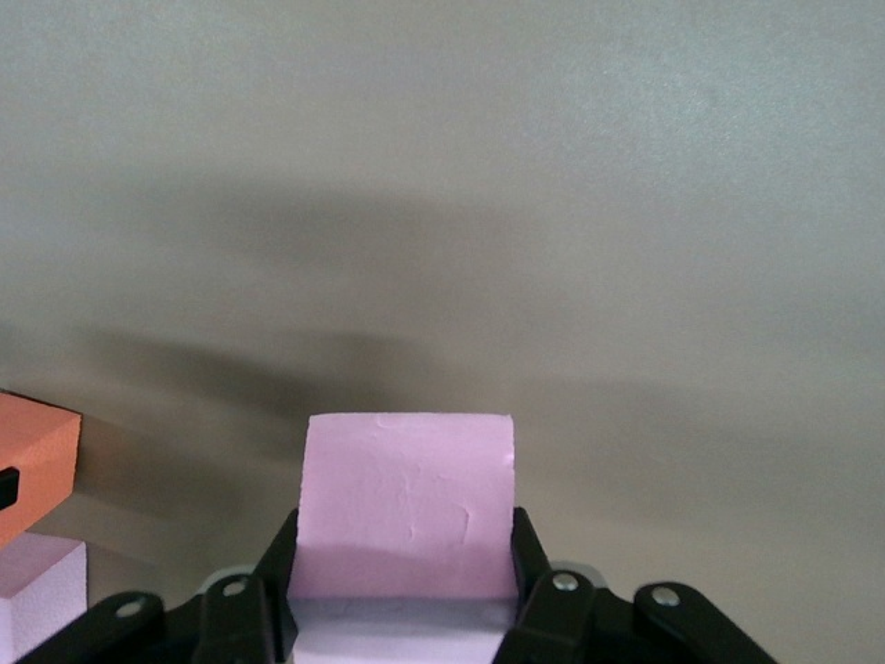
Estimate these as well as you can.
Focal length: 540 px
Does the pale pink block at (407, 512) surpass 5 inches in width?
Answer: no
Please compare the orange block at (38, 432) and the pale pink block at (407, 512) and say which is nearer to the camera.
Answer: the pale pink block
